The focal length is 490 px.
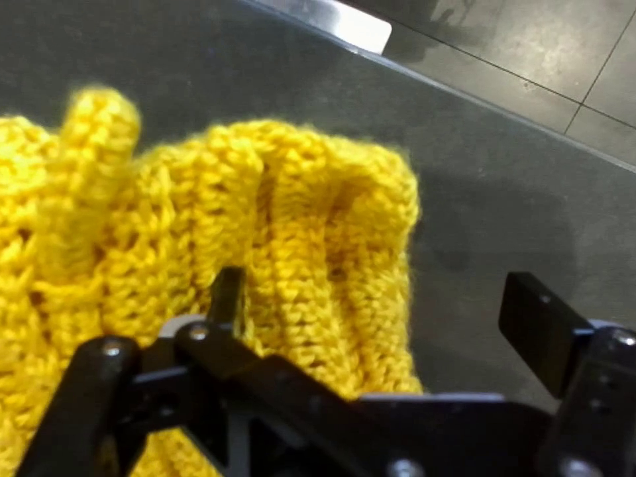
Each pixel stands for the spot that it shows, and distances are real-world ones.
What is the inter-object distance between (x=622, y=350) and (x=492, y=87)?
3.331ft

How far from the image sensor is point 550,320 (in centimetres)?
13.7

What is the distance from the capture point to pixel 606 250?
0.187m

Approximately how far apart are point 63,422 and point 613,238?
187 mm

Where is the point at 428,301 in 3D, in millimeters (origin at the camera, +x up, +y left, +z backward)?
(-24, -42, -189)

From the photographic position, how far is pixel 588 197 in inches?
7.05

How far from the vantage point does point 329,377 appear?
0.550 feet

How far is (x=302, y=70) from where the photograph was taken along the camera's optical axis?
0.514 feet

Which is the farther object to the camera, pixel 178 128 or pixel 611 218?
pixel 611 218

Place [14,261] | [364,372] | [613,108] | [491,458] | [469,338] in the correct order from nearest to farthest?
[491,458] → [14,261] → [364,372] → [469,338] → [613,108]

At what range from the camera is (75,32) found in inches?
5.78

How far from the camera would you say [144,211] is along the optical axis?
0.454ft

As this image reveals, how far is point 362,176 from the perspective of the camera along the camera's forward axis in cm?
15.4

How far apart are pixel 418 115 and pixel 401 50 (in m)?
0.904

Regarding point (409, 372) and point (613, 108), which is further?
point (613, 108)

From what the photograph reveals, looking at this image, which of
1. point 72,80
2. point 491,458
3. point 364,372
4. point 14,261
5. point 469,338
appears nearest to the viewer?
point 491,458

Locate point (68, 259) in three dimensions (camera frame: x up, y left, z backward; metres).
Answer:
(-0.006, 0.070, -0.132)

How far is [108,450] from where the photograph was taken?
0.264ft

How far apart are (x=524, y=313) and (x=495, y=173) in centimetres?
5.0

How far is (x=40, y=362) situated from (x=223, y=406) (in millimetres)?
72

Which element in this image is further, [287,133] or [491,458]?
[287,133]

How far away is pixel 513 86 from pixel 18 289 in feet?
3.519

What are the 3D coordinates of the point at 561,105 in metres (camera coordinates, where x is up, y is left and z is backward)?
(0.278, -0.505, -1.050)
